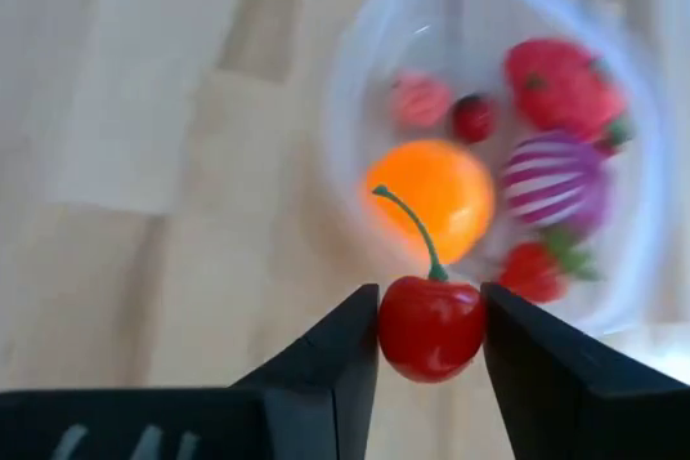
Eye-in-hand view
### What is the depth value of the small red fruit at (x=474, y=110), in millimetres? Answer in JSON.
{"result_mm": 205}

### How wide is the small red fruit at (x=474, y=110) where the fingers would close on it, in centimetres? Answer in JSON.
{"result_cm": 2.3}

